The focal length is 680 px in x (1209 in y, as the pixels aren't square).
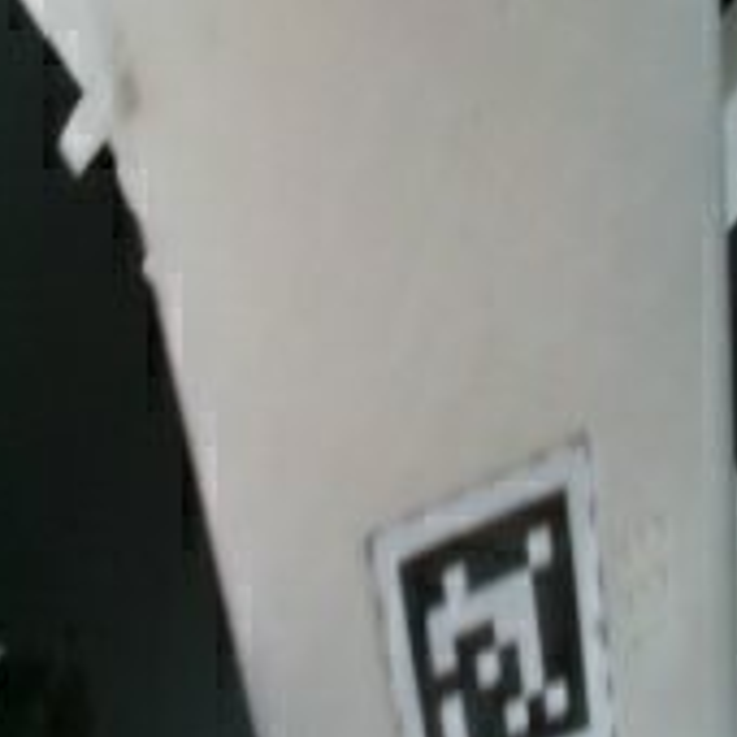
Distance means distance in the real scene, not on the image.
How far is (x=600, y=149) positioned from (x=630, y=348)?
0.043 ft

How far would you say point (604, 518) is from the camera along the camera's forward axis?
0.254 ft

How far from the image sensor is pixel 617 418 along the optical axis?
75mm

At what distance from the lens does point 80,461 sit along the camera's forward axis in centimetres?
27.5

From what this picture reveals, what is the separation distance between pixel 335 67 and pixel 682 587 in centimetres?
5.3

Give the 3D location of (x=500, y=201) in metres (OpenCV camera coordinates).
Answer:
(0.014, -0.010, 0.070)

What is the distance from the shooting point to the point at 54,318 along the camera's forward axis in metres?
0.26

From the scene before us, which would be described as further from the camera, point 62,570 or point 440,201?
point 62,570

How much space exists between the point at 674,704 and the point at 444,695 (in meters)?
0.03

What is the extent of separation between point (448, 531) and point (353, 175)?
2.5 cm

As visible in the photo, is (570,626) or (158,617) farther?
(158,617)

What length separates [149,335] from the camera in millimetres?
259

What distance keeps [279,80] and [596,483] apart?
0.140 feet

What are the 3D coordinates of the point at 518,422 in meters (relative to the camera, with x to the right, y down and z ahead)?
(0.017, 0.003, 0.075)

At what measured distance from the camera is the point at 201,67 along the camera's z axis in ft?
0.21

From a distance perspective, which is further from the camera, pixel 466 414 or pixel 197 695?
pixel 197 695

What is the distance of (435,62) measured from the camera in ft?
0.22

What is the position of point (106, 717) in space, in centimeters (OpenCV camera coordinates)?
(-11.4, 8.6, 30.8)

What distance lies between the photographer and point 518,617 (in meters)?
0.08

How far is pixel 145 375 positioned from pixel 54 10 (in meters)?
0.08

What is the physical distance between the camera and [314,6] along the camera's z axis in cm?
6.5
